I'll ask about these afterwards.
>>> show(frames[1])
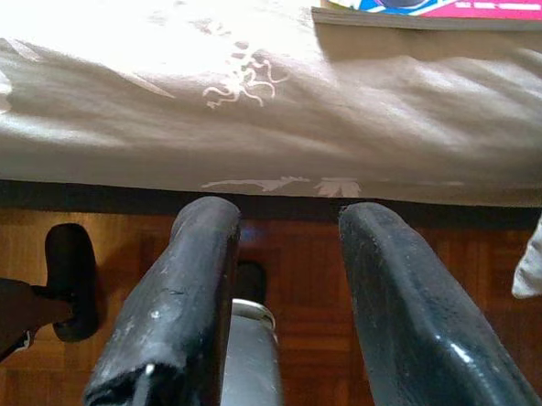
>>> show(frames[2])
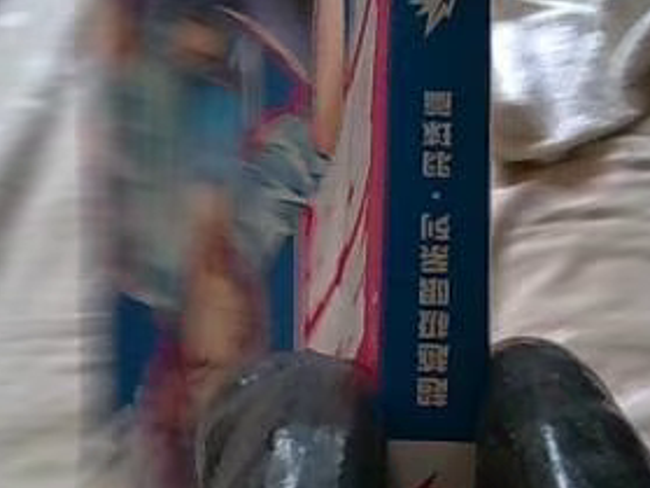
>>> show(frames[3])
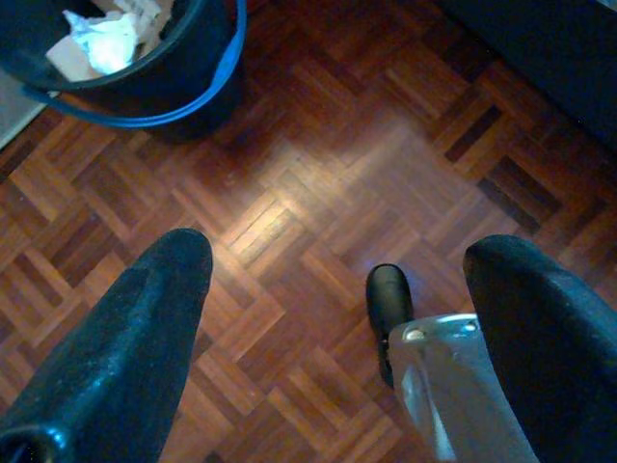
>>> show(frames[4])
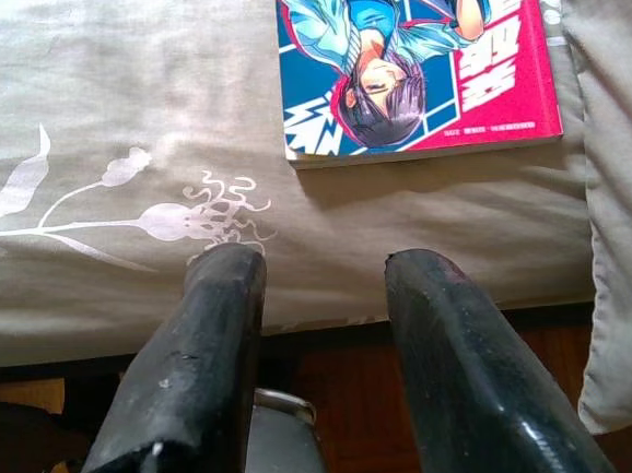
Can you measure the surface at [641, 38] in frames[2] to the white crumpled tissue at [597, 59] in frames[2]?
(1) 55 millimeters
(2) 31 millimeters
2
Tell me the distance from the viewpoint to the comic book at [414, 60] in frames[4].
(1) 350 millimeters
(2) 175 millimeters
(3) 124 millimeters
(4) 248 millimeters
4
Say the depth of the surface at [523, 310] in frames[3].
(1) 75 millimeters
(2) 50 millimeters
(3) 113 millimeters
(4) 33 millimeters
1
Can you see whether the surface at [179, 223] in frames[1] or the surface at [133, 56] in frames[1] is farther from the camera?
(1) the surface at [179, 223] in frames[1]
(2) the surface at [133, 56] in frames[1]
2
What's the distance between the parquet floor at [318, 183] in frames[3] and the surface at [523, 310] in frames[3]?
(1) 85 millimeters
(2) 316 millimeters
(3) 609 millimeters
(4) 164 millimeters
3
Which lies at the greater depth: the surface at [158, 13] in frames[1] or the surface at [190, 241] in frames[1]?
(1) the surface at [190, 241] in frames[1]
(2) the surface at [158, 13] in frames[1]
2
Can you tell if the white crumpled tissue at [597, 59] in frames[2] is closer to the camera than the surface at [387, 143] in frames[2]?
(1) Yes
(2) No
2
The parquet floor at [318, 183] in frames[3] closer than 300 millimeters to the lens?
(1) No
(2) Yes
1
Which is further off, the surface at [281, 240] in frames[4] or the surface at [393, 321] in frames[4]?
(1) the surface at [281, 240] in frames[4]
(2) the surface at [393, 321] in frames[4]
1
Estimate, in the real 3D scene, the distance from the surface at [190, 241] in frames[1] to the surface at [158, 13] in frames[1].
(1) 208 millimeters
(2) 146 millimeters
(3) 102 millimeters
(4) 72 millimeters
1
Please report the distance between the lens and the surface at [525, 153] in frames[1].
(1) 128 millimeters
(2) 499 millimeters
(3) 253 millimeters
3
